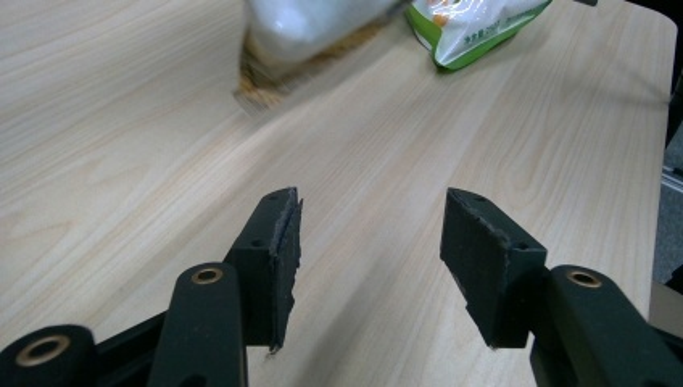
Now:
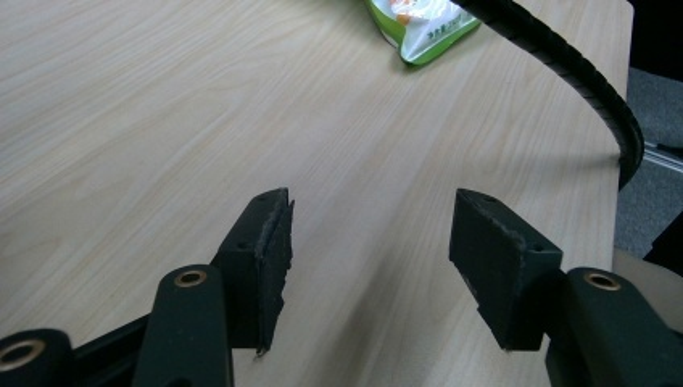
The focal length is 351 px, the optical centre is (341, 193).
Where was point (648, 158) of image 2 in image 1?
[665, 183]
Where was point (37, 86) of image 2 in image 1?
[57, 61]
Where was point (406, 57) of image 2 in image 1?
[440, 60]
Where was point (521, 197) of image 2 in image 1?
[554, 218]
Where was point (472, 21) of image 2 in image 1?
[511, 28]
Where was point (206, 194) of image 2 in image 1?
[226, 188]
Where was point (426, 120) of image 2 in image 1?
[457, 128]
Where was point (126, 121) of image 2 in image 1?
[146, 105]
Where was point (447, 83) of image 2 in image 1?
[480, 90]
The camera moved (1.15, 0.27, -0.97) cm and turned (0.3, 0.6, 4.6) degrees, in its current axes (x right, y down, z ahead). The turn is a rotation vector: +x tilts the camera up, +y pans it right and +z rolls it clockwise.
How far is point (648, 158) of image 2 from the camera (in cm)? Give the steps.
Match in image 1: (665, 183)
Lens distortion: small
With the camera's turn undone = (665, 183) rotated by (-0.3, -0.6, -4.6) degrees = (656, 159)
Disparity in x = 656 - 648 = 8 px, too small to triangulate
Estimated depth ~ 106.6 cm
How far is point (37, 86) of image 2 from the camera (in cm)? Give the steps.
Match in image 1: (57, 61)
Lens distortion: small
With the camera's turn undone = (57, 61) rotated by (-0.3, -0.6, -4.6) degrees = (42, 85)
Disparity in x = 42 - 37 = 5 px, too small to triangulate
Estimated depth ~ 22.6 cm
